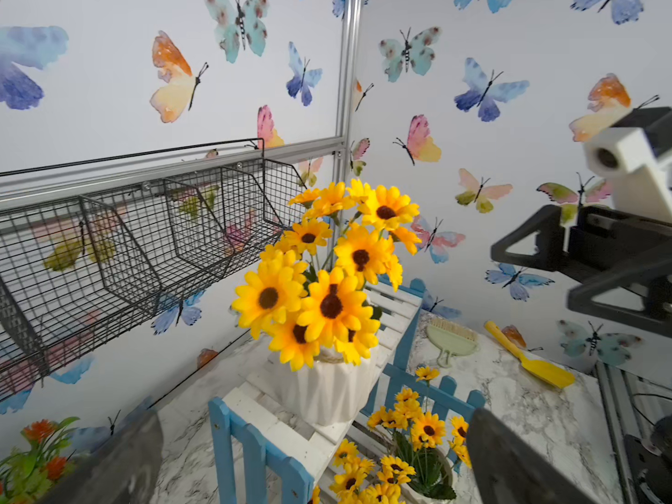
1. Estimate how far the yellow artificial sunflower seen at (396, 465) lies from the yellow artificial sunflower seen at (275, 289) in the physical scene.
~11.6 inches
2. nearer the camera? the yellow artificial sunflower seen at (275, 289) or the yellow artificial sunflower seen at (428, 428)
The yellow artificial sunflower seen at (275, 289)
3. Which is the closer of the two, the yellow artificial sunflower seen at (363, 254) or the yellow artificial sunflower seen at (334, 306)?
The yellow artificial sunflower seen at (334, 306)
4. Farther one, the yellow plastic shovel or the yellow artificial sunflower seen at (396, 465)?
The yellow plastic shovel
